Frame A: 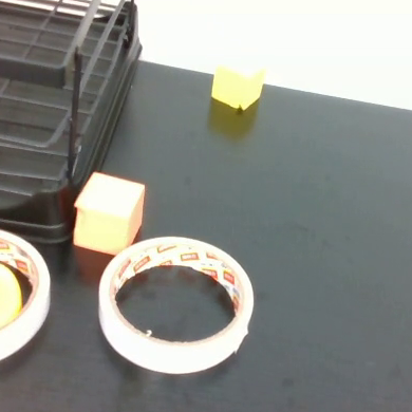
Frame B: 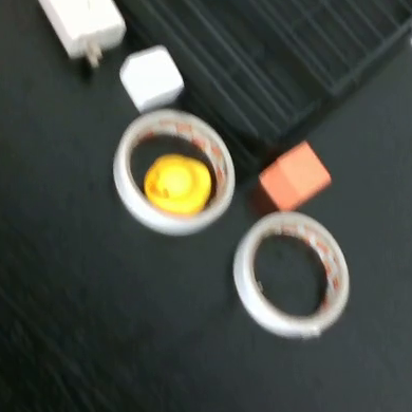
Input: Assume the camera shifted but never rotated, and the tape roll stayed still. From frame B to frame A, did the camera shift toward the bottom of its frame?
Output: no
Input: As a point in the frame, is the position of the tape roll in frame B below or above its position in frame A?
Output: above
